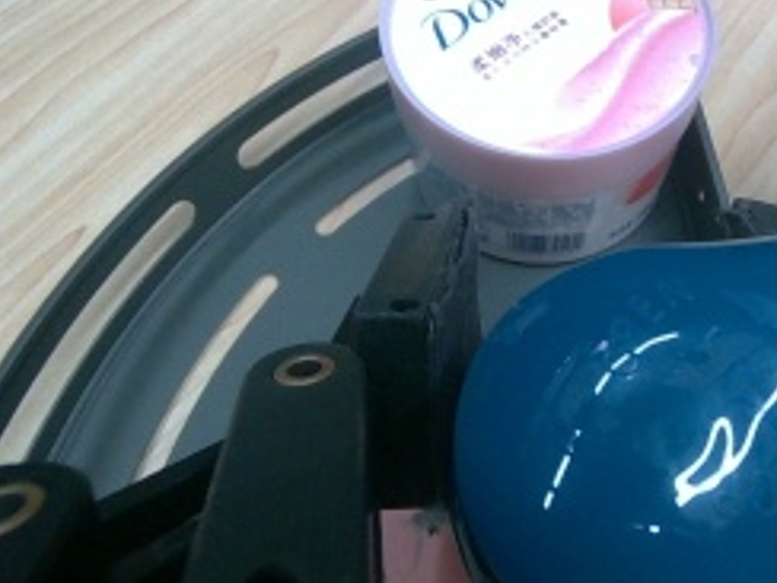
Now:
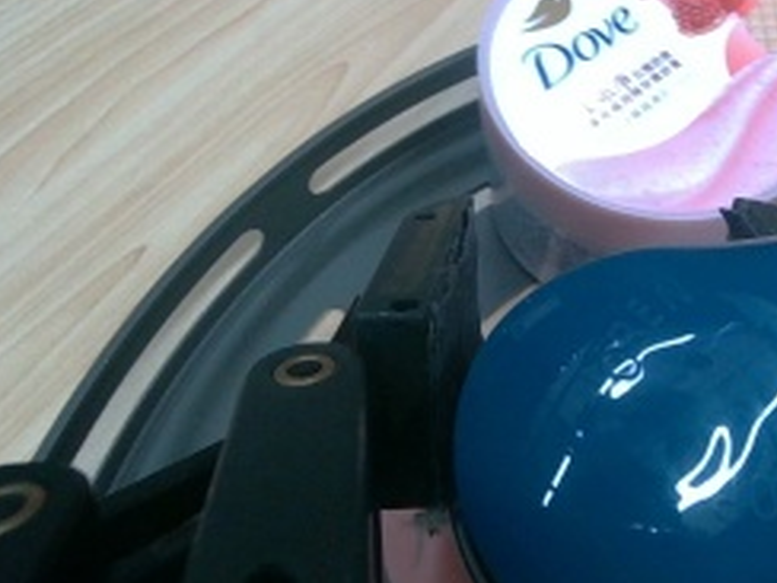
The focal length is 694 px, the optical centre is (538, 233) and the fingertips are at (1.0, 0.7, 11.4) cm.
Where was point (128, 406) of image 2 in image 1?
[64, 377]
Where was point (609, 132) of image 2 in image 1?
[501, 84]
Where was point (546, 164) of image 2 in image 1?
[443, 116]
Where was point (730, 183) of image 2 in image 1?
[613, 124]
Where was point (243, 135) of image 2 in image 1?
[179, 120]
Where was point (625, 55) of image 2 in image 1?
[517, 17]
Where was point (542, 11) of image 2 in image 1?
out of view
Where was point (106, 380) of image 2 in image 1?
[35, 352]
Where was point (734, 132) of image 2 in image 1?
[616, 80]
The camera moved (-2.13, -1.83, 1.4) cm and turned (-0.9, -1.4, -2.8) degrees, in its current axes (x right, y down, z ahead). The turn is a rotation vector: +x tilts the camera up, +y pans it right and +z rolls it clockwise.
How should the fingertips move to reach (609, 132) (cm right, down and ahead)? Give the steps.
Same point in image 1: (501, 84)
Lens distortion: small
Without the rotation = (501, 84) rotated by (0.9, 1.4, 2.8) degrees = (525, 71)
Shift in x = 525 - 609 = -84 px
Pixels from centre = 525 - 538 = -13 px
Depth = (focal length × move right - pixels from centre × move ahead) / shift = (694 × (-2.13) - (-13) × 1.4) / (-84) = (-1478.22 - (-18.2)) / (-84) = -1460.02 / (-84) = 17.4 cm
Right of the camera = (x - centre x) × depth / focal length = (609 - 538) × 17.4 / 694 = 1.8 cm
Down from the camera = (y - centre y) × depth / focal length = (132 - 233) × 17.4 / 694 = -2.5 cm
Offset = (right, down, depth) - fingertips = (1.8, -2.5, 17.4) - (1.0, 0.7, 11.4) = (0.8, -3.2, 6.0) cm
Would the fingertips close on that exact spot? no
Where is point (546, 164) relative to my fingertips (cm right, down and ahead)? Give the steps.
Same point in image 1: (443, 116)
Lens distortion: small
Without the rotation = (443, 116) rotated by (0.9, 1.4, 2.8) degrees = (466, 101)
Shift in x = 466 - 546 = -80 px
Pixels from centre = 466 - 538 = -72 px
Depth = (focal length × move right - pixels from centre × move ahead) / shift = (694 × (-2.13) - (-72) × 1.4) / (-80) = (-1478.22 - (-100.8)) / (-80) = -1377.42 / (-80) = 17.2 cm
Right of the camera = (x - centre x) × depth / focal length = (546 - 538) × 17.2 / 694 = 0.2 cm
Down from the camera = (y - centre y) × depth / focal length = (164 - 233) × 17.2 / 694 = -1.7 cm
Offset = (right, down, depth) - fingertips = (0.2, -1.7, 17.2) - (1.0, 0.7, 11.4) = (-0.8, -2.4, 5.8) cm
Would the fingertips close on that exact spot? no
